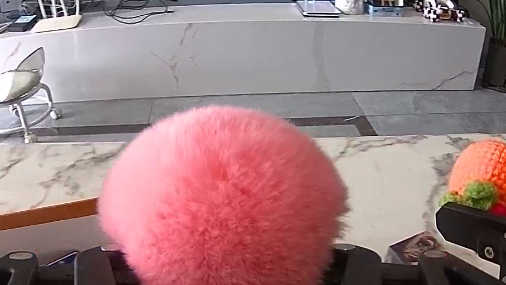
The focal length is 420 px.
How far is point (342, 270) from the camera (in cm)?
10.5
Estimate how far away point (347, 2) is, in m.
1.577
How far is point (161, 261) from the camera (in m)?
0.098
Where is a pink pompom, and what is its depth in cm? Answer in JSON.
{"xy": [223, 207], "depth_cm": 9.8}
